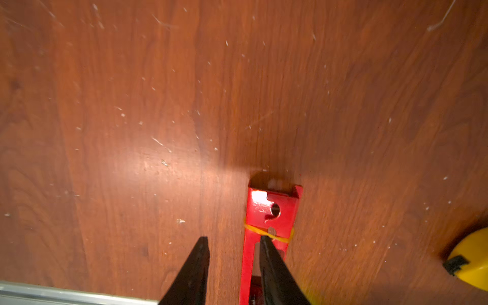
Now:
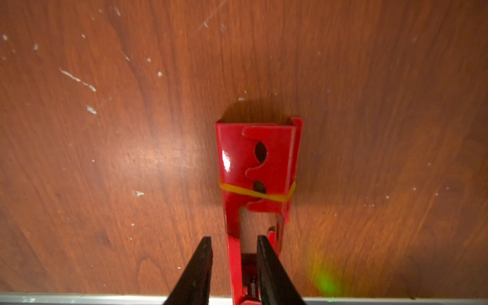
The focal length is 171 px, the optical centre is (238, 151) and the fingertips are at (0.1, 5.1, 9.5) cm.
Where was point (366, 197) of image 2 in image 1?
[341, 243]
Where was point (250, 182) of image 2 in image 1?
[266, 227]
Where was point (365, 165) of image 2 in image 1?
[341, 221]
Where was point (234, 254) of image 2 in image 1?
[246, 275]
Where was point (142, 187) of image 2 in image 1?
[185, 216]
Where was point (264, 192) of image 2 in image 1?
[274, 234]
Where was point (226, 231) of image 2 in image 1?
[240, 256]
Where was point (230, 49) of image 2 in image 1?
[262, 142]
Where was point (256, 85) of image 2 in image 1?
[275, 163]
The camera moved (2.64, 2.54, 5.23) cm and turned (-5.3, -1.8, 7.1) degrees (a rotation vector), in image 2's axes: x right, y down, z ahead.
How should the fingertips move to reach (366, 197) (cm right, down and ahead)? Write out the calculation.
In image 1: (341, 243)
Lens distortion: small, but non-square pixels can throw off triangulation
Estimated depth ≈ 11.7 cm
Right of the camera ≈ 8.7 cm
Down from the camera ≈ 3.0 cm
From the fingertips = (right, down, depth) − fingertips = (8.7, 3.0, 11.7) − (0.1, 5.1, 9.5) = (8.6, -2.1, 2.2) cm
If I closed now, would that point be between the fingertips? no
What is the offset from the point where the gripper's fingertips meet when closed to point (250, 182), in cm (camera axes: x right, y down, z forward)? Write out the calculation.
In image 1: (266, 227)
Lens distortion: small
Corrected for the turn = (266, 227) rotated by (5.3, 1.8, -7.1) degrees = (278, 205)
Parallax in x = 278 − 250 = 28 px
Pixels from centre = 278 − 238 = 40 px
Depth = (focal length × move right − pixels from centre × move ahead) ÷ parallax = (171 × 2.64 − 40 × 5.23) ÷ 28 = (451.44 − 209.2) ÷ 28 = 242.24 ÷ 28 = 8.7 cm
Right of the camera = (x − centre x) × depth ÷ focal length = (250 − 238) × 8.7 ÷ 171 = 0.6 cm
Down from the camera = (y − centre y) × depth ÷ focal length = (182 − 151) × 8.7 ÷ 171 = 1.6 cm
From the fingertips = (right, down, depth) − fingertips = (0.6, 1.6, 8.7) − (0.1, 5.1, 9.5) = (0.5, -3.5, -0.8) cm
If I closed now, would that point be between the fingertips? no
